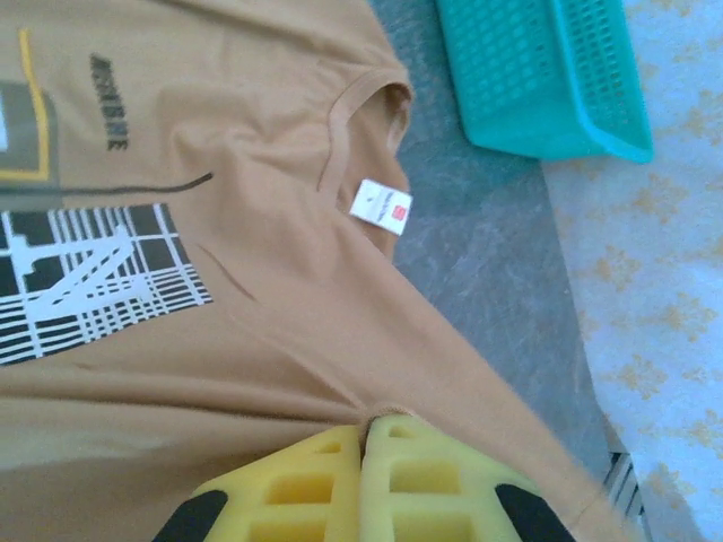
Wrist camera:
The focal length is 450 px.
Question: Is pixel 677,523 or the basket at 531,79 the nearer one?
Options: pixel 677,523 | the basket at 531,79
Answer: the basket at 531,79

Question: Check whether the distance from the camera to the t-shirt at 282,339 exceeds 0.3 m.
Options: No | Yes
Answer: No

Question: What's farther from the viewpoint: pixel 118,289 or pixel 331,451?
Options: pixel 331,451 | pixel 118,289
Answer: pixel 118,289

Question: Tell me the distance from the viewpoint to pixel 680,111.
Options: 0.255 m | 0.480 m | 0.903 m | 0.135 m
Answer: 0.480 m

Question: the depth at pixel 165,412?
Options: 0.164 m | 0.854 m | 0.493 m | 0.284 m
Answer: 0.164 m

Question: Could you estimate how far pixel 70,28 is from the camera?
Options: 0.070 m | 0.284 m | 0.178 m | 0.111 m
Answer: 0.178 m

